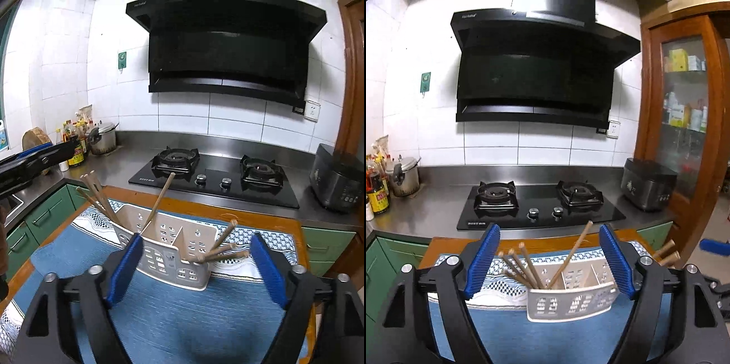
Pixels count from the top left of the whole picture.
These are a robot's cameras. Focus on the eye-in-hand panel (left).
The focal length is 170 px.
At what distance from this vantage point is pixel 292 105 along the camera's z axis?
0.721m

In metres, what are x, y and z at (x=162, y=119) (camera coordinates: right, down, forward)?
(-0.128, -0.407, 1.064)

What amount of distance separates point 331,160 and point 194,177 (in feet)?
2.017

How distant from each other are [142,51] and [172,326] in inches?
51.26

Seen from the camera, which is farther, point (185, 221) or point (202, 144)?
point (202, 144)

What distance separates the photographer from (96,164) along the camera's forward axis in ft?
3.084

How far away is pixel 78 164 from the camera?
0.951 meters

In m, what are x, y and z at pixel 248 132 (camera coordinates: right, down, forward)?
(0.387, -0.300, 0.936)

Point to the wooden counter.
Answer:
[251,216]

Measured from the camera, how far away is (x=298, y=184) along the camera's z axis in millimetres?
729

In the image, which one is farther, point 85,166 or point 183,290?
point 85,166

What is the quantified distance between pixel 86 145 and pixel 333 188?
1.405 m

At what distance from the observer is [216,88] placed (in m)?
0.821

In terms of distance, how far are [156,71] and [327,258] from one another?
1.342 m

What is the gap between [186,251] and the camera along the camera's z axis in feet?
1.055

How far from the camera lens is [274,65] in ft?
2.080

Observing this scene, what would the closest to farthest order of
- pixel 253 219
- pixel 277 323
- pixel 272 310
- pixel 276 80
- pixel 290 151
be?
pixel 277 323, pixel 272 310, pixel 253 219, pixel 276 80, pixel 290 151

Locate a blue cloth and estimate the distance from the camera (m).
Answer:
(196, 317), 0.252 m

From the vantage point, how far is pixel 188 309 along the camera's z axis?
0.877ft
